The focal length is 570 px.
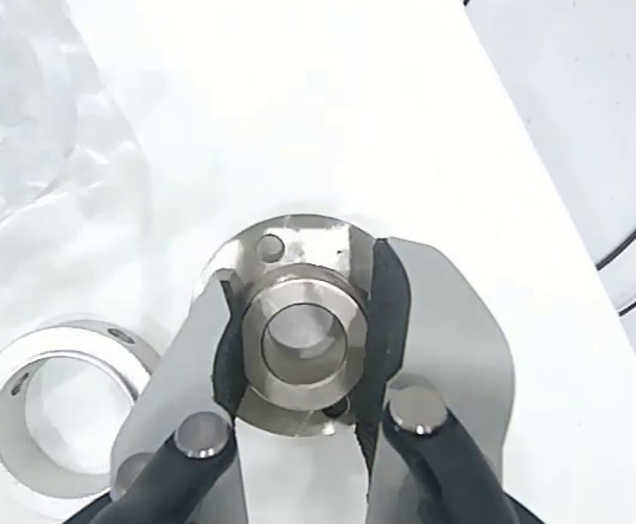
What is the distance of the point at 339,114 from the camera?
0.150 m

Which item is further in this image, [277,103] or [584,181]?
[584,181]

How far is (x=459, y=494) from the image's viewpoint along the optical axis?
0.242 ft

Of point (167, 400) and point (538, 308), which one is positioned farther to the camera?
point (538, 308)

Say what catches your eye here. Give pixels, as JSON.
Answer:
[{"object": "metal ring", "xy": [61, 403]}]

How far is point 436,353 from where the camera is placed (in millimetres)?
95

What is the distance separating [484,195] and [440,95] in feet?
0.093

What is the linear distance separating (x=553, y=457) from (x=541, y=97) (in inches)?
24.89

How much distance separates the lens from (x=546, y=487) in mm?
151

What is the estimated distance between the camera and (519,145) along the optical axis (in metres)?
0.147

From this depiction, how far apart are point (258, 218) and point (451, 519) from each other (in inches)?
3.76

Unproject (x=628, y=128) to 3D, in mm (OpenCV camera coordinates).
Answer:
(380, -154, 690)

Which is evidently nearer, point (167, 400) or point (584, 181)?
point (167, 400)

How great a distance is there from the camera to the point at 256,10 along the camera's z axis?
0.149 m

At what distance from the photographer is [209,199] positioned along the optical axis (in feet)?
0.500

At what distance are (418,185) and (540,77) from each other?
0.630 m

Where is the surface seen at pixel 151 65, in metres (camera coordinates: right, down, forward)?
(-0.044, -0.049, 0.151)

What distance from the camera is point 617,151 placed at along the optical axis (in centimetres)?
68.9
